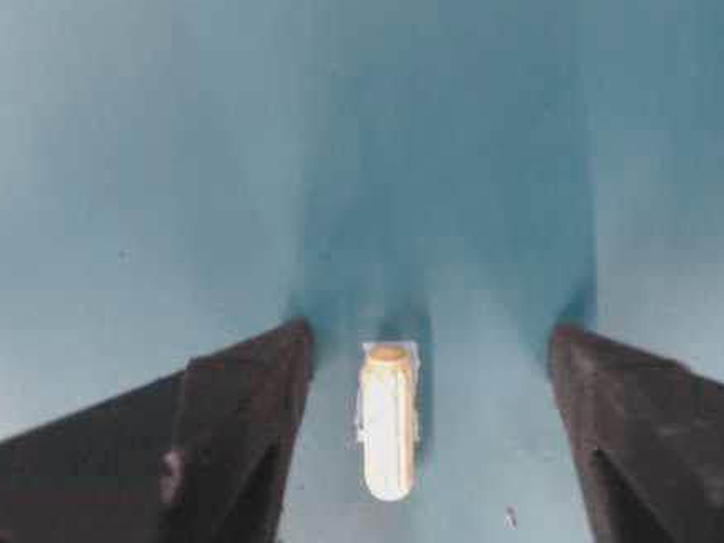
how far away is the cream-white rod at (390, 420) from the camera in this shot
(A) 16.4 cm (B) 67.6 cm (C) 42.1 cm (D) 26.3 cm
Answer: A
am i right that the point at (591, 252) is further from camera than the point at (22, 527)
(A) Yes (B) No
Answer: A
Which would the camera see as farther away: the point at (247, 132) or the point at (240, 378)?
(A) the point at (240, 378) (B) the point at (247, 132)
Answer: B
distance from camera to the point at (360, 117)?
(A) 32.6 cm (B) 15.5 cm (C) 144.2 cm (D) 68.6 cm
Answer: B
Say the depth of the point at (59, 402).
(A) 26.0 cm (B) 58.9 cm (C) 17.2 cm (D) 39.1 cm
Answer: C
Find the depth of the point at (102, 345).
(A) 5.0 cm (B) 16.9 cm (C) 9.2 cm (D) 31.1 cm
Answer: B
